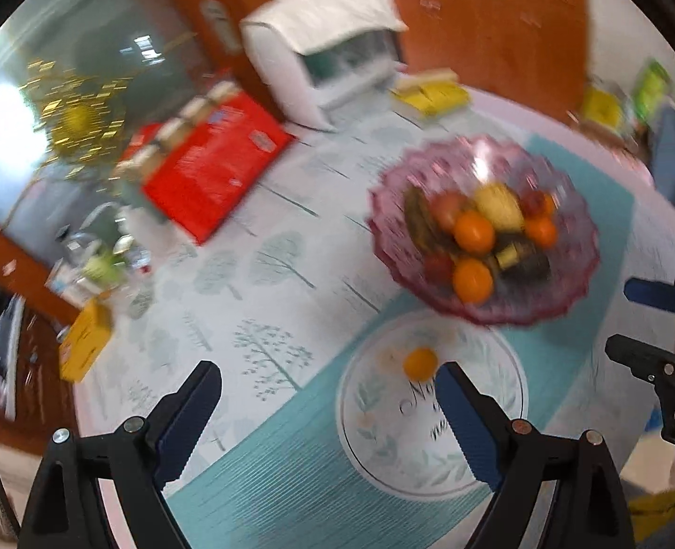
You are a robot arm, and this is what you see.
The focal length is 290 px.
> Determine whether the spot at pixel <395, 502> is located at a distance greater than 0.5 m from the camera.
Nope
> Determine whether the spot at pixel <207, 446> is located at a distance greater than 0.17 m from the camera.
Yep
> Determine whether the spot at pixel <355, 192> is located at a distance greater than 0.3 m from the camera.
Yep
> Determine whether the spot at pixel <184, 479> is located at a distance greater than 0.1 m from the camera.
Yep
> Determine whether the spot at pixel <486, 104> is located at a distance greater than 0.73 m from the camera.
Nope
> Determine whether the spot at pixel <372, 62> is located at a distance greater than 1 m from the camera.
Nope
